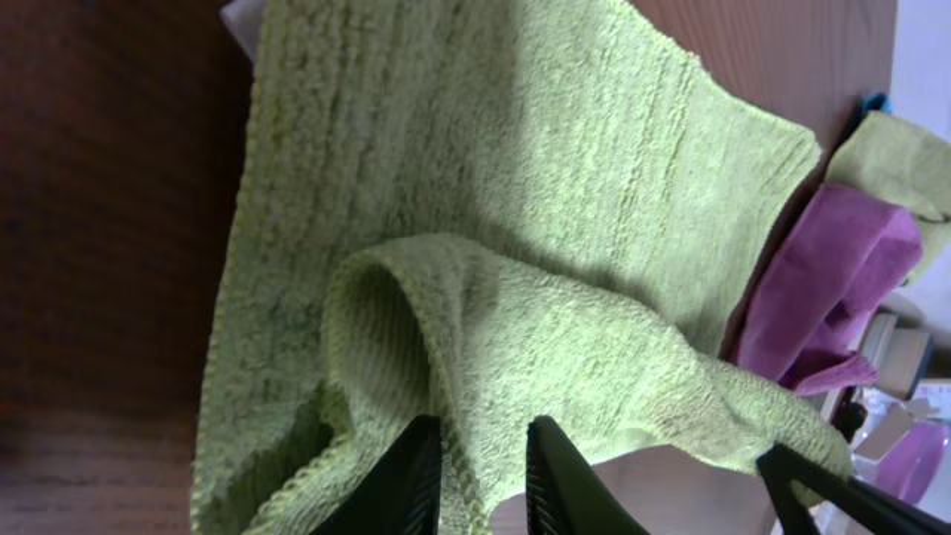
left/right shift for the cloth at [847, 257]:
Right 25.5 cm.
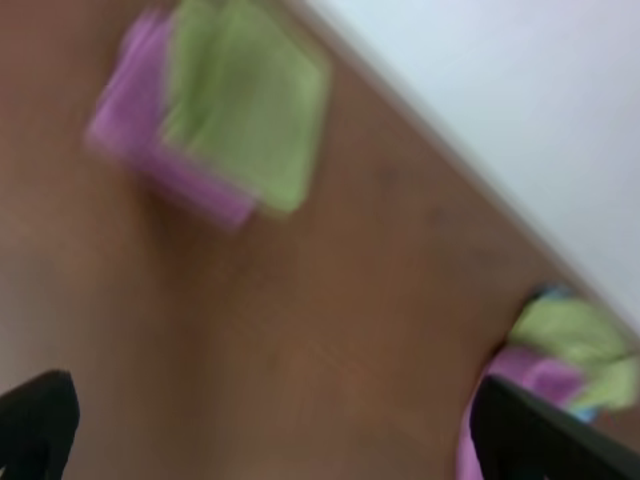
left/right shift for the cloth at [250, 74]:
Left 1.6 cm.
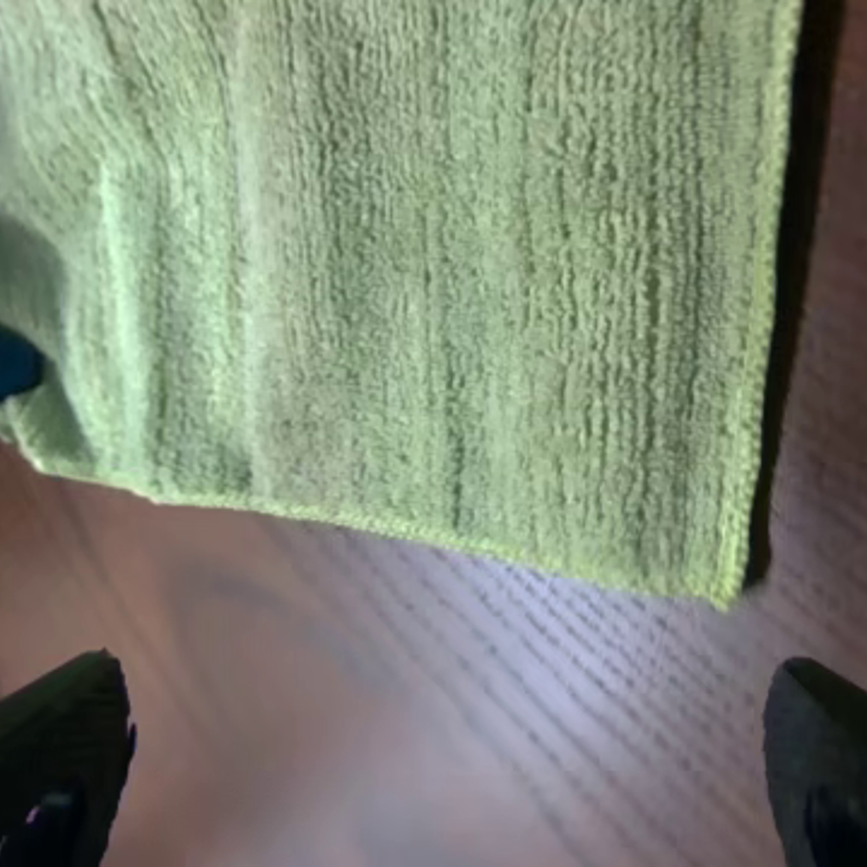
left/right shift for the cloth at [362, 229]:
Left 1.8 cm.
